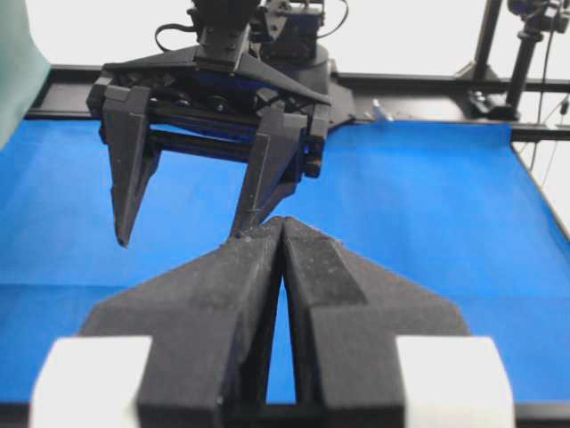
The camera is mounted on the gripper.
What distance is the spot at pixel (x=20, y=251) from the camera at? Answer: Roughly 524 millimetres from the viewpoint.
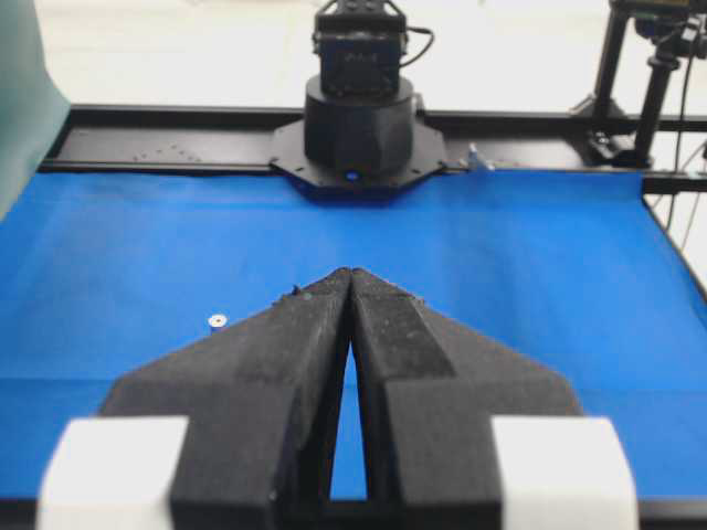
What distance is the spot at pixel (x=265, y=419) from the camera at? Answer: Roughly 60 millimetres from the viewpoint.
